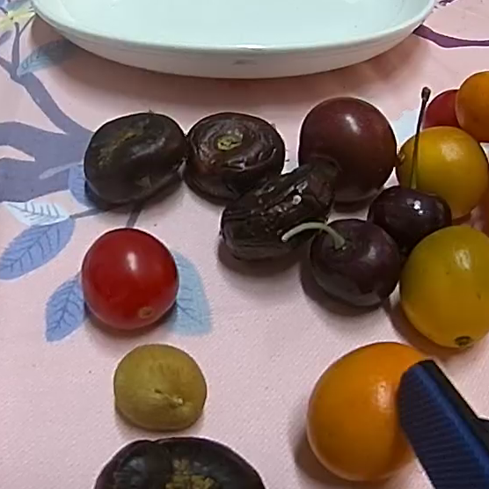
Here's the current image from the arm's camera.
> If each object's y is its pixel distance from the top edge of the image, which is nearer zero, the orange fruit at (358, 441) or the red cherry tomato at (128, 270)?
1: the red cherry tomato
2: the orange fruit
1: the red cherry tomato
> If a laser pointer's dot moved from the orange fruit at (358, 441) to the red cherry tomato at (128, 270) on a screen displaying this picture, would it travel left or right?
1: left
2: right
1: left
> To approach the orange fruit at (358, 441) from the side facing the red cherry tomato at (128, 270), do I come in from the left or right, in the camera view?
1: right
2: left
2: left
